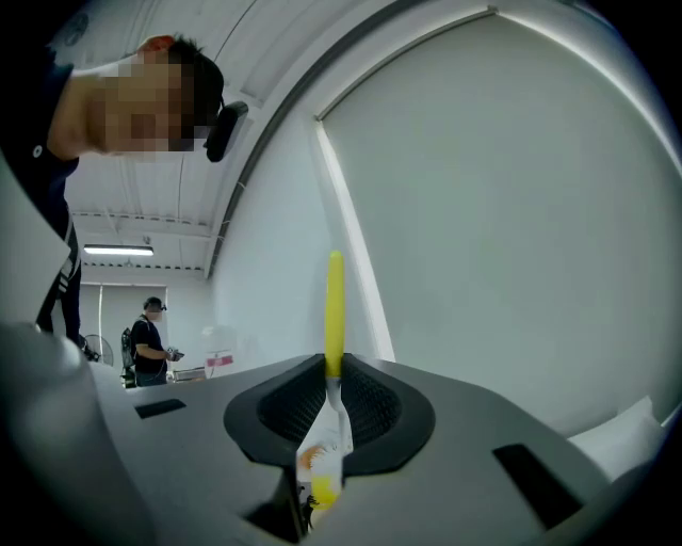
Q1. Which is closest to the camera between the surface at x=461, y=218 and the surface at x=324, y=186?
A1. the surface at x=461, y=218

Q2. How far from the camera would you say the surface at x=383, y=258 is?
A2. 52.6cm

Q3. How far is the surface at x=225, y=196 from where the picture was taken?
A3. 130.7cm

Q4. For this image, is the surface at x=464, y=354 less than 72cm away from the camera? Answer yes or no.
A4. yes

